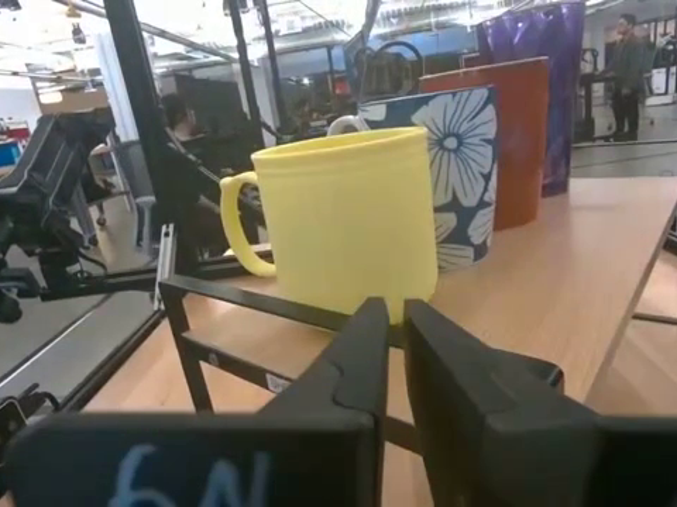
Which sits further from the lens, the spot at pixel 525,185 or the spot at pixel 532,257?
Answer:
the spot at pixel 525,185
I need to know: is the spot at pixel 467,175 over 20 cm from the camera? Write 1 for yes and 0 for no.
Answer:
1
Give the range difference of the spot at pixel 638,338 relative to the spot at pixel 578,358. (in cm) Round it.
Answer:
25 cm
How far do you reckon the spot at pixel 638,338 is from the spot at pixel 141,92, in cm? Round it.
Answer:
74 cm
